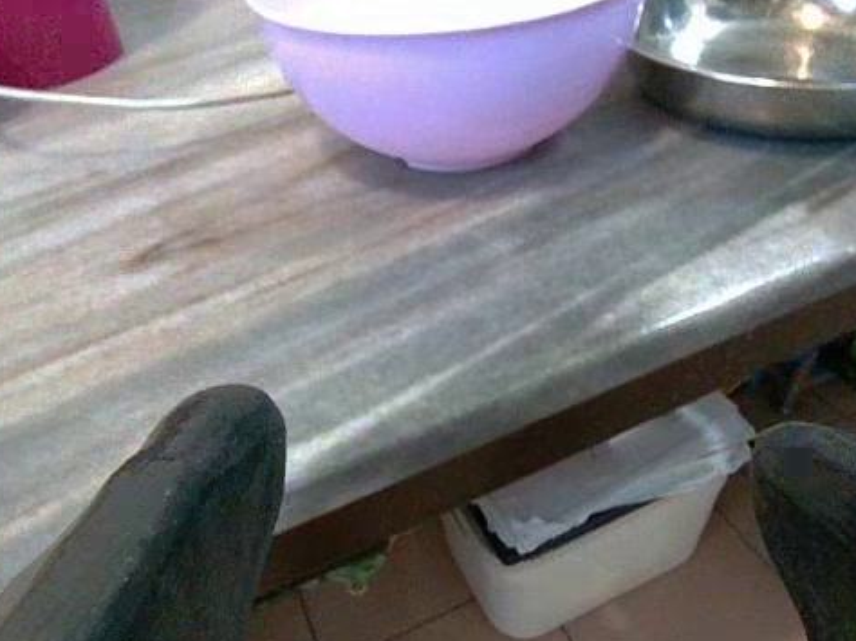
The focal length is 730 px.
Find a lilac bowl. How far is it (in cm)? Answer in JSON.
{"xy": [439, 58], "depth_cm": 21.5}
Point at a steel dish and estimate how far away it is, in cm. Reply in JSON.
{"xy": [828, 38], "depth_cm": 32.8}
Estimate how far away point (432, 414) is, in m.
0.188
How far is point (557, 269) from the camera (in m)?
0.226
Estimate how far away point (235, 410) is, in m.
0.088
